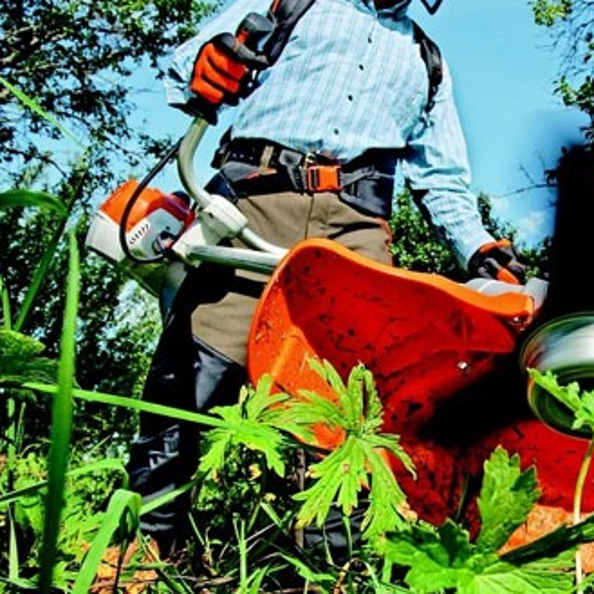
**I'd like the distance from the camera to the worker.**
The camera sees the worker at a depth of 1.92 m.

**Find the distance between the blue shirt near (x=352, y=96) and the worker near (x=318, y=150).**
A string stretched from the blue shirt near (x=352, y=96) to the worker near (x=318, y=150) would measure 0.16 m.

**What would a ruler say the blue shirt near (x=352, y=96) is, lengthwise?**
The longest visible dimension of the blue shirt near (x=352, y=96) is 0.85 m.

